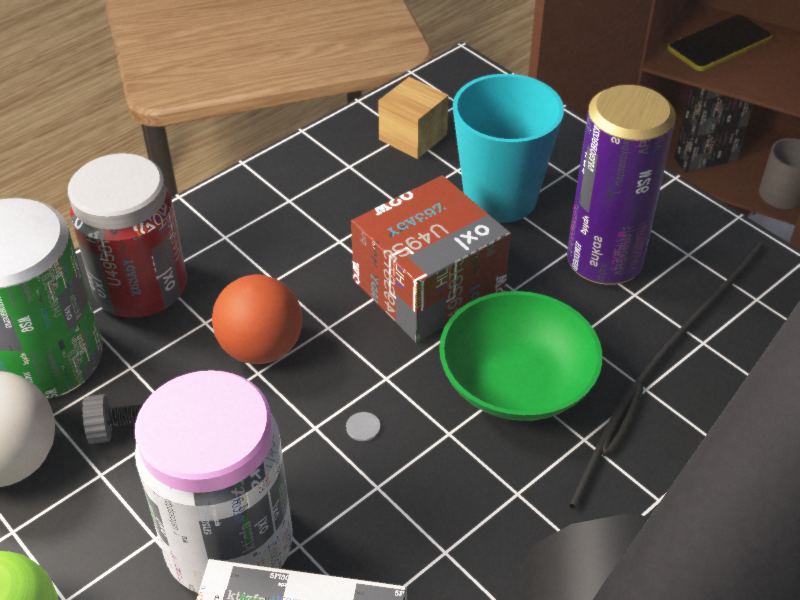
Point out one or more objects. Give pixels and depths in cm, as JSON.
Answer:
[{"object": "bolt", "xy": [105, 417], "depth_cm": 67.4}, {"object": "jar", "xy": [213, 474], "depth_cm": 53.3}]

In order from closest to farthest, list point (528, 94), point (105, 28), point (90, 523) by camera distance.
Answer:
point (90, 523)
point (528, 94)
point (105, 28)

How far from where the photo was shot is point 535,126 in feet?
2.67

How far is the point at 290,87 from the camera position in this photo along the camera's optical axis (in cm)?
157.0

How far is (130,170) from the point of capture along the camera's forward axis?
0.71 metres

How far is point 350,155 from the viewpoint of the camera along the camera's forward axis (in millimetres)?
870

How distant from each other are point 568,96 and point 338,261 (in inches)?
34.74

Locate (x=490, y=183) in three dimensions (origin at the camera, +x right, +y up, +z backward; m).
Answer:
(0.063, 0.081, -0.787)

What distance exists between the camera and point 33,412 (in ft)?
2.09

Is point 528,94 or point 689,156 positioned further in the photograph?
point 689,156

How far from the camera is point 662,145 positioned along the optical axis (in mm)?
690

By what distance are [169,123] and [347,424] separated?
3.136ft

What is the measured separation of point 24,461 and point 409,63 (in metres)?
1.08

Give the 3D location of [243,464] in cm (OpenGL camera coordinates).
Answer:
(-7.5, -7.8, -53.8)

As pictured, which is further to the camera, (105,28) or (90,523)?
(105,28)

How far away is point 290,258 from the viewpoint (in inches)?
31.25

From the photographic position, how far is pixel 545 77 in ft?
4.96

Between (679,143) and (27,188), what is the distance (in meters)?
1.19
